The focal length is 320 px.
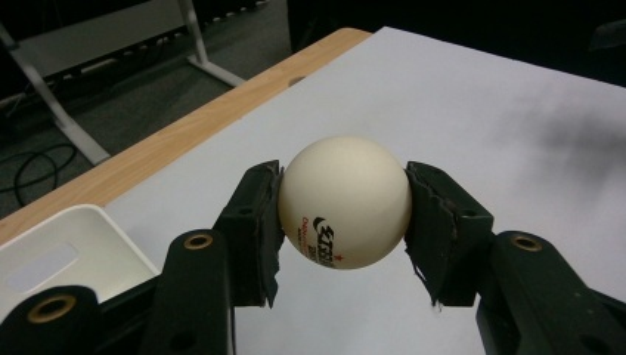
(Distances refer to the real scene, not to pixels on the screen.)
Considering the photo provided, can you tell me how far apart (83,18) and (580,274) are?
6.307 ft

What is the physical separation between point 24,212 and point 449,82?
23.50 inches

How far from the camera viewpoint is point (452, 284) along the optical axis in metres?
0.077

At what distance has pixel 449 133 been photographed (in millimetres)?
420

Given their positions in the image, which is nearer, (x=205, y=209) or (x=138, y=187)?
(x=205, y=209)

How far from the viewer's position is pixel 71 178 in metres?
1.301

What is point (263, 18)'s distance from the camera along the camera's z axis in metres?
2.397

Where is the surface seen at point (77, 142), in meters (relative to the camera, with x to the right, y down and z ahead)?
(-1.031, -0.156, 1.392)

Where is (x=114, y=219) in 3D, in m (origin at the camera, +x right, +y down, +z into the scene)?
(-0.206, 0.043, 0.330)

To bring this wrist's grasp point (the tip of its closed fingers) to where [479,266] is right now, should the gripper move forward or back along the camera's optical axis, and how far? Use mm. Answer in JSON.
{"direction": "back", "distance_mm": 38}

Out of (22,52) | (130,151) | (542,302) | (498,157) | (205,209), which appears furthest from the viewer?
(22,52)

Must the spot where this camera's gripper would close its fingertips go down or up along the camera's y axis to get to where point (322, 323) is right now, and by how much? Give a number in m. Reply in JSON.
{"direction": "down", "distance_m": 0.108}

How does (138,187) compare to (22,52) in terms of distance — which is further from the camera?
(22,52)

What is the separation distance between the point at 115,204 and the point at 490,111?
0.493 m

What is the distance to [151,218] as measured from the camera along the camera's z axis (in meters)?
0.330

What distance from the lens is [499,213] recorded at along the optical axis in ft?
1.077

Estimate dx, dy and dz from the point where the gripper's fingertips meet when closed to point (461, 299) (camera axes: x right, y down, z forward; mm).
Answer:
(27, 23, -34)

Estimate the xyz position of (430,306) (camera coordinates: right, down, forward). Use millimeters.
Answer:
(98, 107, 266)

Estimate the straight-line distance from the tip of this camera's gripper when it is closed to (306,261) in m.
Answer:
0.193

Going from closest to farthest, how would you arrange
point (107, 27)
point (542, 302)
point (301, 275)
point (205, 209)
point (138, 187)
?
1. point (542, 302)
2. point (301, 275)
3. point (205, 209)
4. point (138, 187)
5. point (107, 27)

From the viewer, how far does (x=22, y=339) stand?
0.159ft

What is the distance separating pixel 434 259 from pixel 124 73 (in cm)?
221.9

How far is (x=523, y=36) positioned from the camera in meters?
0.726

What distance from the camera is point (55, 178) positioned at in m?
1.305

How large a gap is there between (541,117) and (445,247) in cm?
47.4

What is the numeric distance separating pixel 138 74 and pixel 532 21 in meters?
1.911

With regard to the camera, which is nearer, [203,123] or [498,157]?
[498,157]
